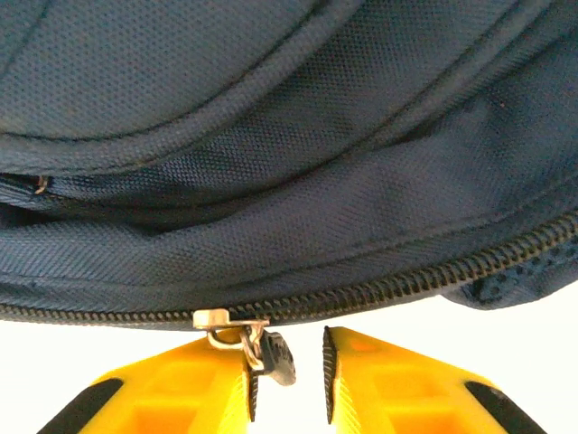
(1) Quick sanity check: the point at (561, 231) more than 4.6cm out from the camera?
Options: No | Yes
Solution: Yes
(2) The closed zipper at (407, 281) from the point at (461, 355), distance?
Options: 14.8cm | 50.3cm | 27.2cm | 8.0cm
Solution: 8.0cm
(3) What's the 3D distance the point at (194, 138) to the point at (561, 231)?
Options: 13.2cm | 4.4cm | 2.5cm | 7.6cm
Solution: 7.6cm
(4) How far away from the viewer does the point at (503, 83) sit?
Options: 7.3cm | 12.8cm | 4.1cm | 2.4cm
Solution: 7.3cm
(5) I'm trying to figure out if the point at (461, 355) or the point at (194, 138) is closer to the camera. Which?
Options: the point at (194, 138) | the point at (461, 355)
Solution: the point at (194, 138)
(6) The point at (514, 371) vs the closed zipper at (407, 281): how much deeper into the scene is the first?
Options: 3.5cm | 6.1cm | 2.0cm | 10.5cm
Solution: 6.1cm
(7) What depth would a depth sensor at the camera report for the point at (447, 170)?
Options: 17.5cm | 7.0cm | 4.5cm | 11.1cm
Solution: 7.0cm
